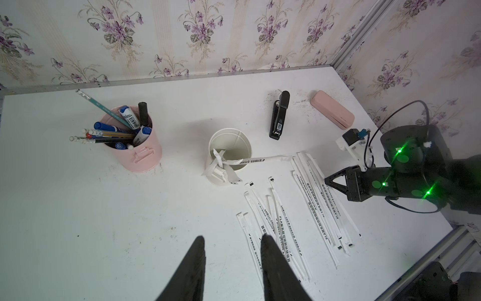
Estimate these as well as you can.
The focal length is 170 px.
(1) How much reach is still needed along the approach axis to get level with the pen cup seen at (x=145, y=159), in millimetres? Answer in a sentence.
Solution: In the gripper's forward direction, the gap from the tips to the pen cup seen at (x=145, y=159) measures 246 millimetres.
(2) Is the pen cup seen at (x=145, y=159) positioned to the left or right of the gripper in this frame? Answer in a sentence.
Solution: Compared with the jaws, the pen cup seen at (x=145, y=159) is off to the left.
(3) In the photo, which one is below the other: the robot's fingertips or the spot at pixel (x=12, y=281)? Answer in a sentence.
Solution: The spot at pixel (x=12, y=281) appears below the robot's fingertips in the photo.
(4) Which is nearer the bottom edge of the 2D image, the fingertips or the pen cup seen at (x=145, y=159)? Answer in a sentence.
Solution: The fingertips are nearer the bottom of the 2D image than the pen cup seen at (x=145, y=159).
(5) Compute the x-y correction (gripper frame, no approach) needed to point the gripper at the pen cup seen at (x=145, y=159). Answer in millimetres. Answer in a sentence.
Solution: The in-plane displacement from the gripper axis to the pen cup seen at (x=145, y=159) amounts to 193 millimetres to the left and 91 millimetres down.
